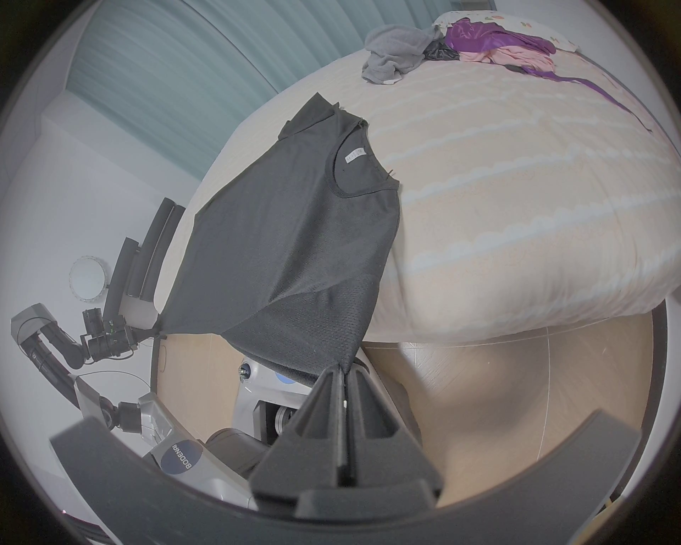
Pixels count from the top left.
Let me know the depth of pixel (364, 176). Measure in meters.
0.206 meters
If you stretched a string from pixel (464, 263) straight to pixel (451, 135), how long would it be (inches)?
7.1 inches
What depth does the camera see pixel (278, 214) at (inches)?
10.6 inches
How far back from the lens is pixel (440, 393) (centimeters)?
44.1 centimeters
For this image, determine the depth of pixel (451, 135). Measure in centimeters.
18.2 centimeters
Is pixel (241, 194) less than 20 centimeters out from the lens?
Nope
